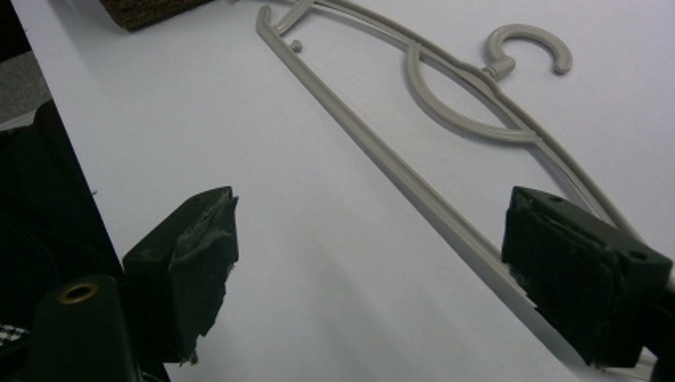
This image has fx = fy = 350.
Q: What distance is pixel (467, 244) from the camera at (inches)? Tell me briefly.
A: Pixel (467, 244) appears at a camera distance of 7.4 in.
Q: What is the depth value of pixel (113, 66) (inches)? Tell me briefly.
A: Pixel (113, 66) sits 10.7 in from the camera.
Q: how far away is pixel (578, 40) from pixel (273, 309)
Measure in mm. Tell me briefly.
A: Pixel (578, 40) lies at a distance from pixel (273, 309) of about 314 mm.
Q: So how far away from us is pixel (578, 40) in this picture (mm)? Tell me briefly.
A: Looking through the camera, pixel (578, 40) is about 282 mm away.
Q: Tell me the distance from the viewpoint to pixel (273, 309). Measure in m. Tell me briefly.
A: The z-distance from the camera to pixel (273, 309) is 0.177 m.
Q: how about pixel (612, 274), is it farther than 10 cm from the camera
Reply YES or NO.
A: NO
